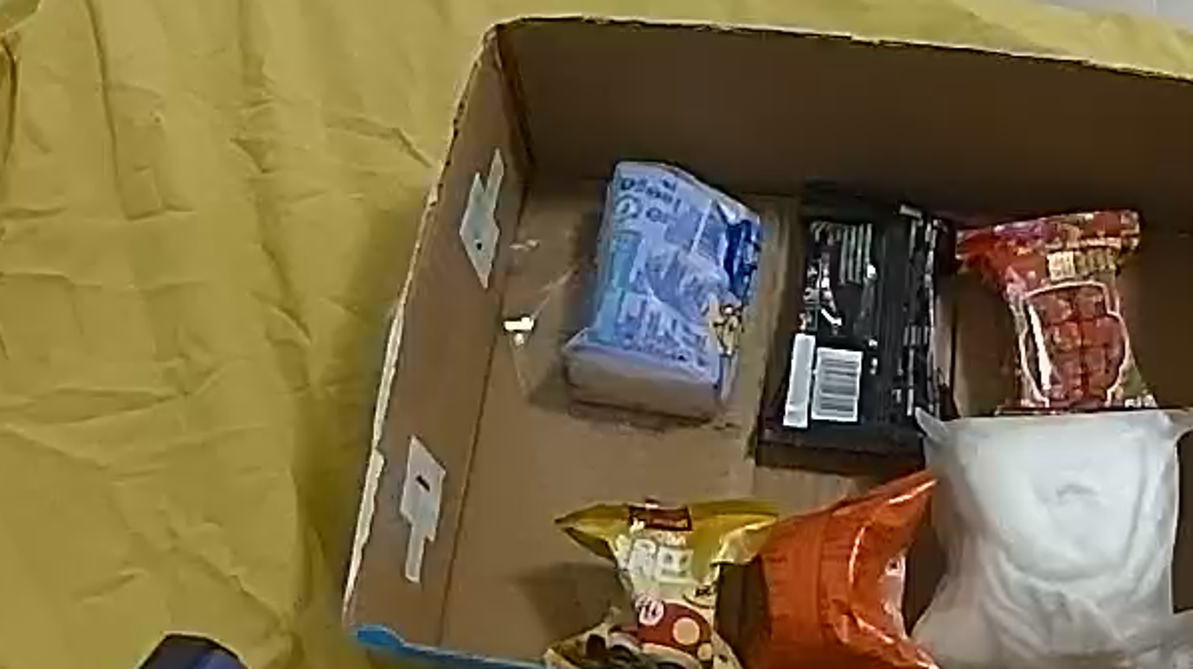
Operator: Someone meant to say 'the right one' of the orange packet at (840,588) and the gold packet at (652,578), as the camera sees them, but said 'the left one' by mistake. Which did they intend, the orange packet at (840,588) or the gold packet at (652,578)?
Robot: the orange packet
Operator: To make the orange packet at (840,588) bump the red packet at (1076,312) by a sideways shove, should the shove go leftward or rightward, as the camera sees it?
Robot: rightward
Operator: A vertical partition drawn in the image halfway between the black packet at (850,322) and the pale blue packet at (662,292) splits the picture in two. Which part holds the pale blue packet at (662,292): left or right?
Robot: left
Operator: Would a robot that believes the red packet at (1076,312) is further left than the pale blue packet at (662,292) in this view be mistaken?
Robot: yes
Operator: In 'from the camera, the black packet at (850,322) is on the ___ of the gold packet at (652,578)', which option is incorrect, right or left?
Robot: left
